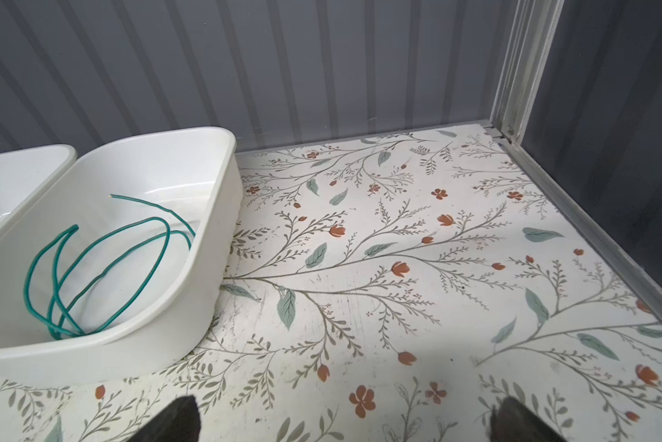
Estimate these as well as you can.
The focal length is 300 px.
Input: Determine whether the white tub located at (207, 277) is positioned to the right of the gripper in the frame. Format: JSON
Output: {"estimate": false}
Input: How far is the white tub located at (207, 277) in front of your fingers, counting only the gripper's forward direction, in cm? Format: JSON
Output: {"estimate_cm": 12.6}
